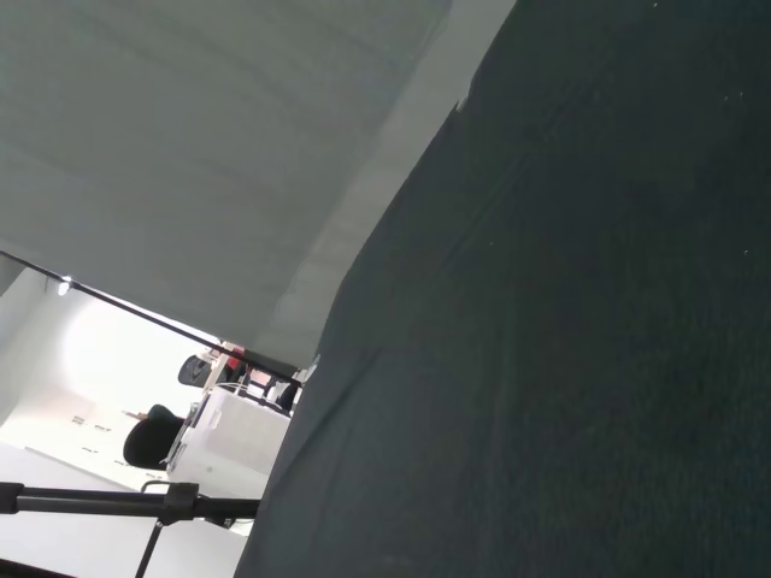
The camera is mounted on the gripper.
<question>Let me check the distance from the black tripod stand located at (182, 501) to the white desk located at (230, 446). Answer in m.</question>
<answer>1.872</answer>
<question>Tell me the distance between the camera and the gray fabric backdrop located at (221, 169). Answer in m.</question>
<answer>2.045</answer>
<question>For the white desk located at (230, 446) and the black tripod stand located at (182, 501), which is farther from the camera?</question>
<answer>white desk</answer>
